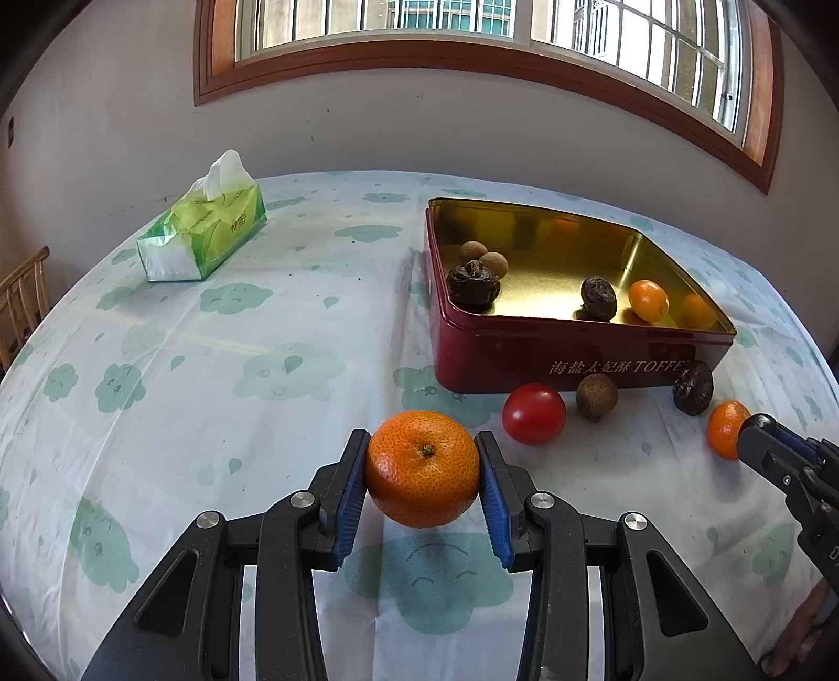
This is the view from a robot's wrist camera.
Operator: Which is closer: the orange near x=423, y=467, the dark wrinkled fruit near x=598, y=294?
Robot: The orange.
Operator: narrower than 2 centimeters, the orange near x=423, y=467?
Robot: Nope.
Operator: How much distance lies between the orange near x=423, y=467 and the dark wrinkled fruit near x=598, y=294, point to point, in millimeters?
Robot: Around 204 millimeters.
